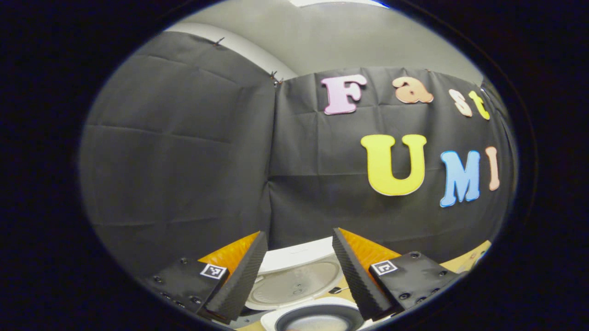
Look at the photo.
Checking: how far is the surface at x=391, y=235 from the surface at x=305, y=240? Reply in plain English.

Straight-line distance, the surface at x=391, y=235 to the surface at x=305, y=240: 18.3 inches.

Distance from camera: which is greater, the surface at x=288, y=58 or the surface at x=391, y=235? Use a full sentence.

Seen from the camera, of the surface at x=288, y=58 and the surface at x=391, y=235 the further one is the surface at x=288, y=58.

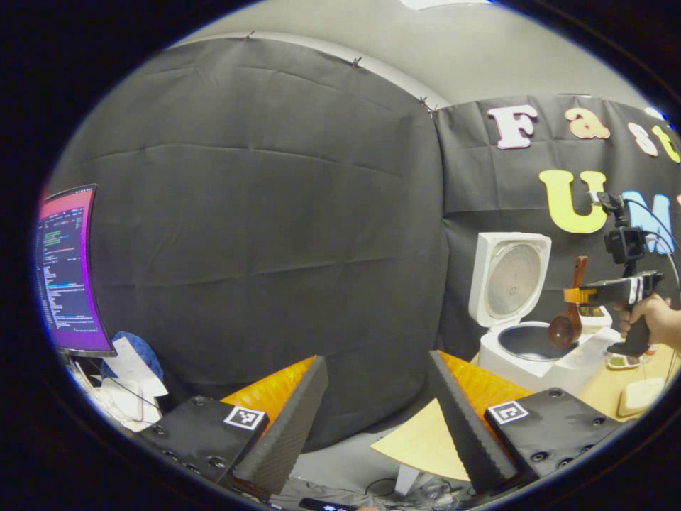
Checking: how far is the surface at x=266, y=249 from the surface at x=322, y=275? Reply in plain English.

Straight-line distance, the surface at x=266, y=249 to the surface at x=322, y=275: 8.7 inches.

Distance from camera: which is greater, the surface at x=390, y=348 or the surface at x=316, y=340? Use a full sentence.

Seen from the camera, of the surface at x=390, y=348 and the surface at x=316, y=340 the further one is the surface at x=390, y=348.

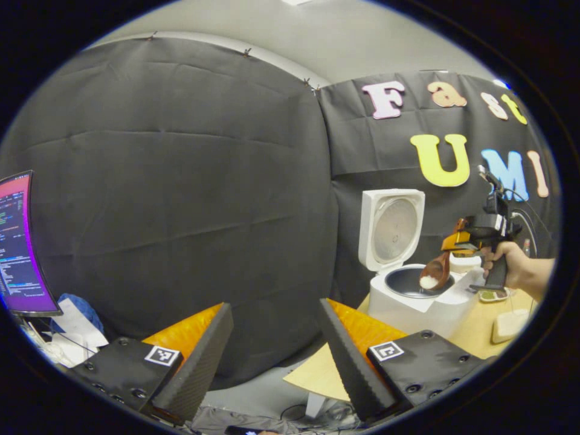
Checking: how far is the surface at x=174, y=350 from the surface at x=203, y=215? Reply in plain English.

Straight-line distance, the surface at x=174, y=350 to the surface at x=203, y=215: 26.2 inches.

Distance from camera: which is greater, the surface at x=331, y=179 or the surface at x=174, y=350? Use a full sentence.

Seen from the camera, of the surface at x=331, y=179 and the surface at x=174, y=350 the further one is the surface at x=331, y=179.

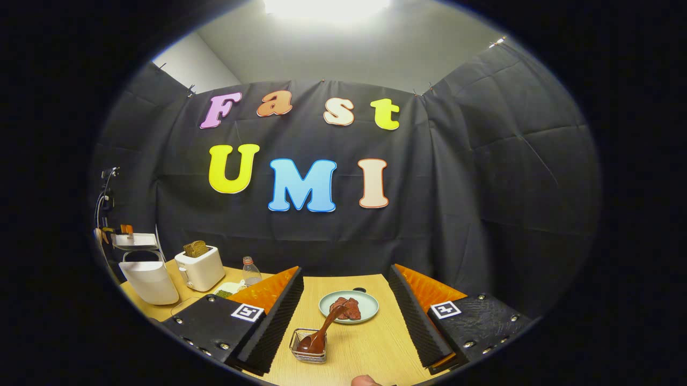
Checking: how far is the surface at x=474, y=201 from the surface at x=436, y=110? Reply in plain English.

Straight-line distance, the surface at x=474, y=201 to the surface at x=436, y=110: 30.1 inches.

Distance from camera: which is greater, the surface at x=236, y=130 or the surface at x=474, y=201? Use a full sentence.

Seen from the camera, of the surface at x=236, y=130 and the surface at x=474, y=201 the further one is the surface at x=236, y=130.

